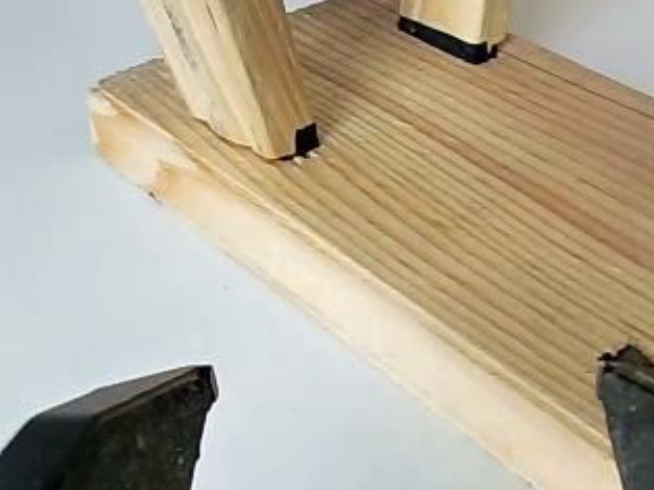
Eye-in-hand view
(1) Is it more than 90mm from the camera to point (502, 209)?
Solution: yes
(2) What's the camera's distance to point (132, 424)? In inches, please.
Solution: roughly 3.0in
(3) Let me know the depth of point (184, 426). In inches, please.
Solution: roughly 3.6in
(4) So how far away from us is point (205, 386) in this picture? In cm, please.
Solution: roughly 9.8cm
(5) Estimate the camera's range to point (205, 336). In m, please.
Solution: roughly 0.176m
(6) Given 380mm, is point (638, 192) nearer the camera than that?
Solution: yes
